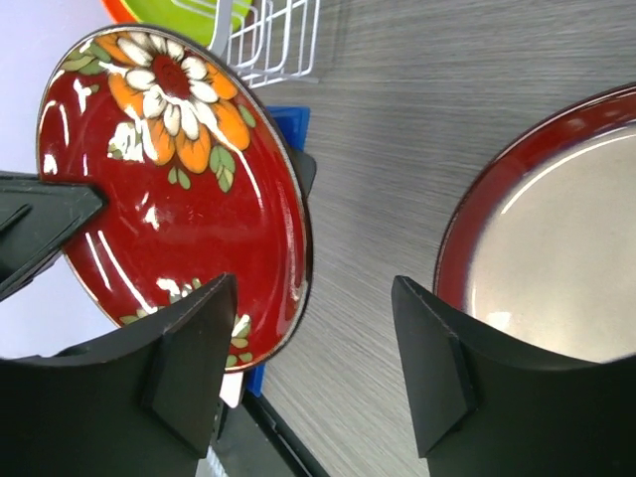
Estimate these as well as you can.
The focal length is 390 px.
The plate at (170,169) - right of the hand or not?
No.
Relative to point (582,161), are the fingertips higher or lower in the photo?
Lower.
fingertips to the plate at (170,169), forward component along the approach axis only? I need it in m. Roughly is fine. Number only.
0.06
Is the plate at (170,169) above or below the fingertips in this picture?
Above.
